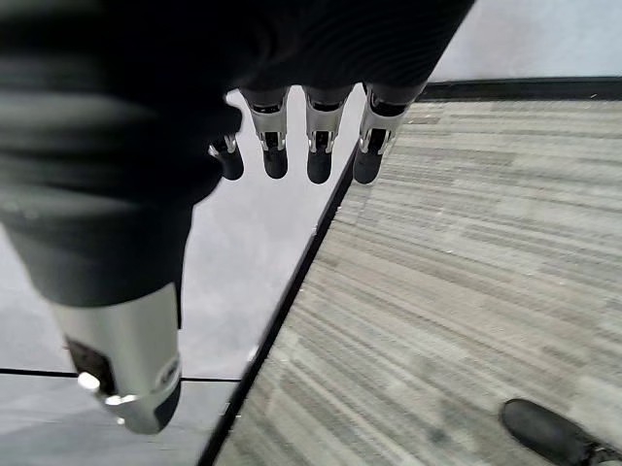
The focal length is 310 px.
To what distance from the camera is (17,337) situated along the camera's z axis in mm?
399

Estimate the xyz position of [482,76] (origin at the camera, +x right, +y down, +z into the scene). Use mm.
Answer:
(414, -376, 669)

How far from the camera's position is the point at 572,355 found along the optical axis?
45.0cm

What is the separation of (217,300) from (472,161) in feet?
1.977

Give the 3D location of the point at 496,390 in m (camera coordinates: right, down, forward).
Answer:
(0.322, 0.230, 0.485)

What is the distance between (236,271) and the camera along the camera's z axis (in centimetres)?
62.0

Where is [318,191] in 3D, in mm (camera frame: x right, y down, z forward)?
(56, -132, 724)

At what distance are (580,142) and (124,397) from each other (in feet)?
2.497

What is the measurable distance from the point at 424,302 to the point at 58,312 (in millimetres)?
616

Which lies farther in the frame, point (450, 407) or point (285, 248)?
point (285, 248)

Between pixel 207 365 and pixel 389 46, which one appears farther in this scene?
pixel 207 365

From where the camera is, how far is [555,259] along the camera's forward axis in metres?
0.505

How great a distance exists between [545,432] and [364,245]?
1.430 feet

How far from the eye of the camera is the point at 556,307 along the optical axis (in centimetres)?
48.1

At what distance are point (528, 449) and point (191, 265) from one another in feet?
1.953

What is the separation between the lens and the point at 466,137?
66.9 cm

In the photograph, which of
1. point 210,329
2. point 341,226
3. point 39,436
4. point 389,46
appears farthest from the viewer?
point 341,226

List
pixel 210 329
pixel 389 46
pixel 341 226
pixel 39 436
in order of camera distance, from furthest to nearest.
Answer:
pixel 341 226 → pixel 210 329 → pixel 39 436 → pixel 389 46

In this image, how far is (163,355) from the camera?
3.04 inches

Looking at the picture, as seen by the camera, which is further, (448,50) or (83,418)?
(448,50)

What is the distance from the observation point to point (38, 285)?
0.061 metres

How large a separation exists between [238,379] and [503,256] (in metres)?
0.605

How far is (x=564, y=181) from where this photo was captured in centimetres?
53.7
